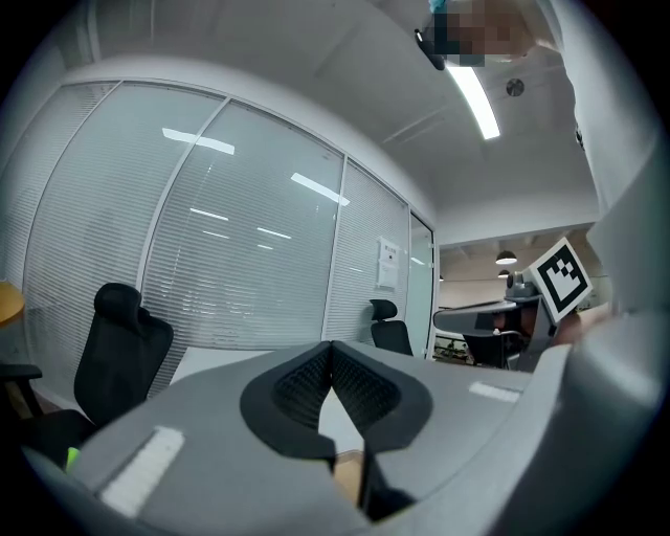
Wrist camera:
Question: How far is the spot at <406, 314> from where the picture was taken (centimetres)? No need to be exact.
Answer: Estimated at 173 centimetres.

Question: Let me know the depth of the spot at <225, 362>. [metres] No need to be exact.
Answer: The depth is 0.56 metres.

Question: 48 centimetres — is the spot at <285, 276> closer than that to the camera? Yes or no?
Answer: No.

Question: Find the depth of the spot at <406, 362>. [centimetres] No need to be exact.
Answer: Roughly 7 centimetres.

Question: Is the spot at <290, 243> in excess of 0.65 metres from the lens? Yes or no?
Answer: Yes.

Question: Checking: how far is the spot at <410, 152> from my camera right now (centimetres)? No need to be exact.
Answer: Approximately 210 centimetres.

